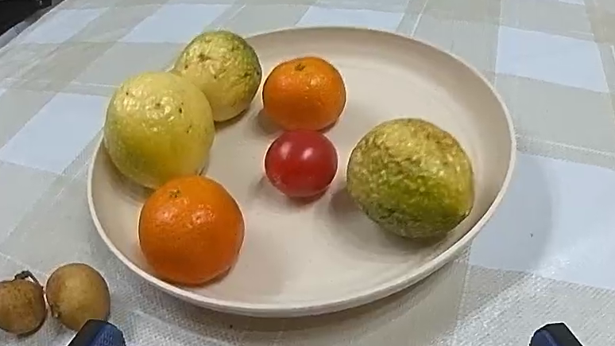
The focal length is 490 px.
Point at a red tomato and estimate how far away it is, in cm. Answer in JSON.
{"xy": [302, 162], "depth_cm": 21.0}
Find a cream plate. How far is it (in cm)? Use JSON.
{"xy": [311, 259], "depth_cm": 20.2}
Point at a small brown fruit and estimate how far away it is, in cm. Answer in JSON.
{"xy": [76, 291], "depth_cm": 17.4}
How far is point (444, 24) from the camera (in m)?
0.347
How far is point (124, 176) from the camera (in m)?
0.236
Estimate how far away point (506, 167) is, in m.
0.193
